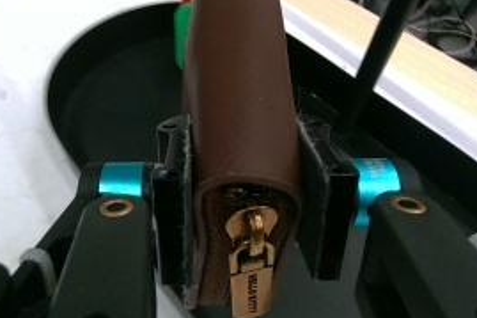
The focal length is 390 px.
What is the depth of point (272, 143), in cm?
9.2
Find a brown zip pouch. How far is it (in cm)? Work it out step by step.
Location: (238, 107)
Edges: (194, 138), (297, 136)
Size in the image = sqrt((297 - 194)**2 + (138 - 136)**2) = 103 px
True size ~ 2.6 cm
Distance = focal length * true size / size in the image = 390 * 2.6 / 103 = 9.8 cm
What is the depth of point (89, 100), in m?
0.249
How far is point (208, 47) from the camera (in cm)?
10.8
